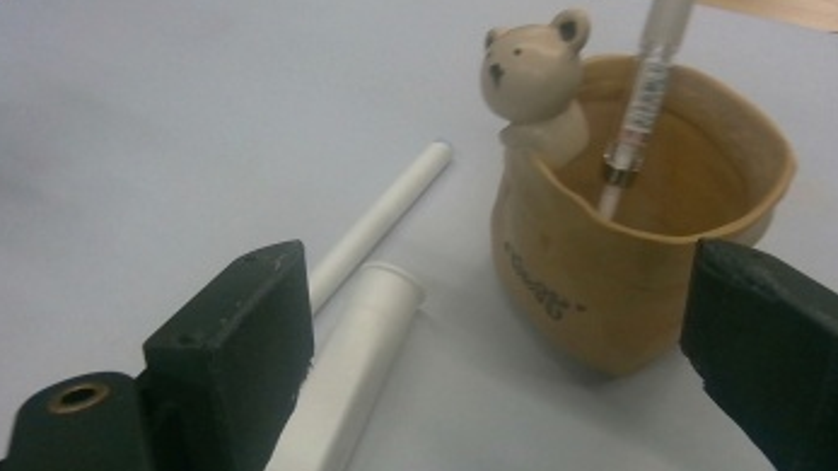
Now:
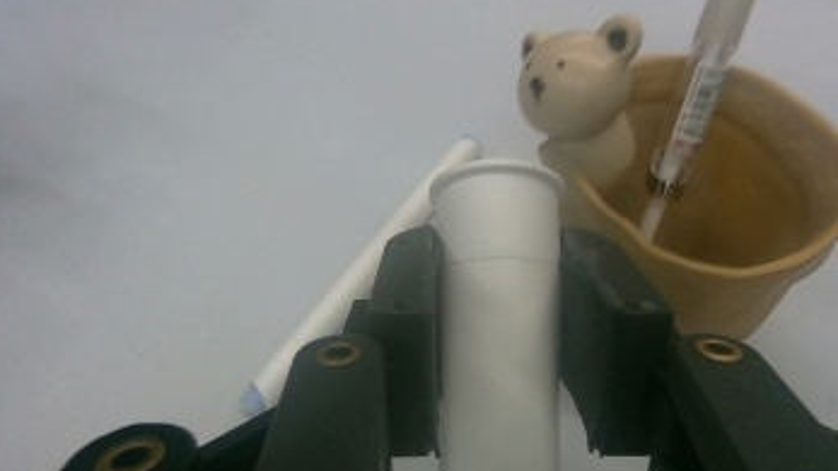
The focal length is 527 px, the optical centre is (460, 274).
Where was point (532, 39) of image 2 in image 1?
[494, 34]
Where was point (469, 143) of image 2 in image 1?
[441, 146]
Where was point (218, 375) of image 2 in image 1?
hidden
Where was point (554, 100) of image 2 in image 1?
[512, 85]
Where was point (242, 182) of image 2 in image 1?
[221, 182]
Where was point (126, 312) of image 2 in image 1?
[101, 304]
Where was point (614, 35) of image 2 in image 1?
[565, 26]
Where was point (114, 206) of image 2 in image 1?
[92, 204]
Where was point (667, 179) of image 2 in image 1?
[620, 167]
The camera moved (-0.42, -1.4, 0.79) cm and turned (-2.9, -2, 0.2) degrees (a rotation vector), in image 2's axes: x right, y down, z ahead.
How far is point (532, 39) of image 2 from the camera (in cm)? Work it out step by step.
In image 1: (494, 34)
Lens distortion: small
With the camera's turn undone = (494, 34) rotated by (2.9, 2, -0.2) degrees = (513, 0)
Parallax in y = 0 - 39 = -39 px
Pixels from centre = 0 - 274 = -274 px
Depth = (focal length · move down - pixels from centre · move ahead) / parallax = (527 · (-1.4) - (-274) · 0.79) / (-39) = (-737.8 - (-216.46)) / (-39) = -521.34 / (-39) = 13.4 cm
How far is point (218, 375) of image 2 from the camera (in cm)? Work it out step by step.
In image 1: hidden, so can't triangulate
Estimated depth ≈ 19.7 cm
